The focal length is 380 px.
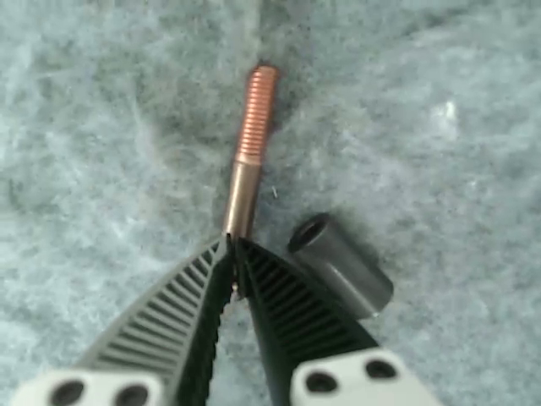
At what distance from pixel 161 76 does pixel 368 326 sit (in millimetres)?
112

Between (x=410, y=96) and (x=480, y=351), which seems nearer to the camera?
(x=410, y=96)

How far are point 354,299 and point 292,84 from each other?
0.072m

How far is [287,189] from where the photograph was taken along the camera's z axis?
12.6cm

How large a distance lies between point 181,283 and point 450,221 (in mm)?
91

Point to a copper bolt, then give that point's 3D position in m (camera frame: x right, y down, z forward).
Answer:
[246,161], at (-0.007, -0.013, 0.118)

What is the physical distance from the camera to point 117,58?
115 millimetres

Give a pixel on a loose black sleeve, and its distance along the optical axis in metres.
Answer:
(342, 263), 0.121 metres

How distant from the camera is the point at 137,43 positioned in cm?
11.4

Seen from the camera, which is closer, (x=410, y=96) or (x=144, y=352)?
(x=144, y=352)

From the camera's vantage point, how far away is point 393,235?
131 mm

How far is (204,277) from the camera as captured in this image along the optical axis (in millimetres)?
105

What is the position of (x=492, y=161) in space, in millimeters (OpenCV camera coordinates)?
(72, -14, 124)

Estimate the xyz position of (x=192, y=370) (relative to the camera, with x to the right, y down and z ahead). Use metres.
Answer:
(-0.017, 0.035, 0.082)

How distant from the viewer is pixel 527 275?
0.137m

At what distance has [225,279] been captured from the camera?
11.4 centimetres

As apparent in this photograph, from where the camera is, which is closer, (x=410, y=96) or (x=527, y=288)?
(x=410, y=96)

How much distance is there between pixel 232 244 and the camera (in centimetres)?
12.3

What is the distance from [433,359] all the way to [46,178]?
0.499ft
